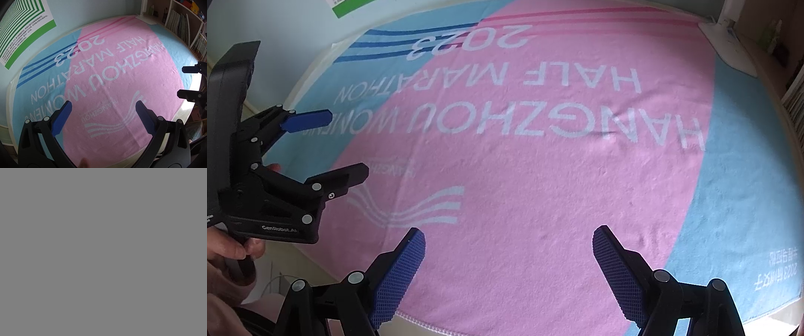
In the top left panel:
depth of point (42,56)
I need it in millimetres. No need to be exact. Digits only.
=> 309
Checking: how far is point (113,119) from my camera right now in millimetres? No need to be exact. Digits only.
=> 171
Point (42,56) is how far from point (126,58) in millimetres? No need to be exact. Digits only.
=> 397
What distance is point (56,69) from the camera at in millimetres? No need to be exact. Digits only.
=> 254
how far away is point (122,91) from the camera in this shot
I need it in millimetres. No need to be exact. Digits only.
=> 201
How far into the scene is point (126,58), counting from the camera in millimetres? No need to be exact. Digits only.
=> 246
